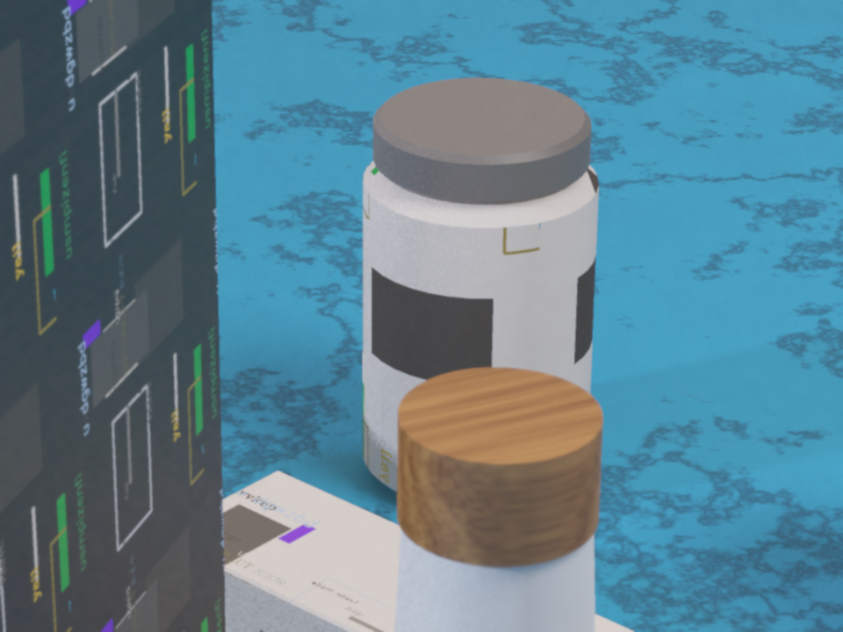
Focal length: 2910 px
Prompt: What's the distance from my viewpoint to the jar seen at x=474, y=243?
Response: 81.4 centimeters

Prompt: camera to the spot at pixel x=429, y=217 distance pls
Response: 81.5 centimeters

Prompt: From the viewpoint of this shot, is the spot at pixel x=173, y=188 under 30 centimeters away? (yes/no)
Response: no

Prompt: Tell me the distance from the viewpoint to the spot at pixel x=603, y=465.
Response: 88.7 centimeters

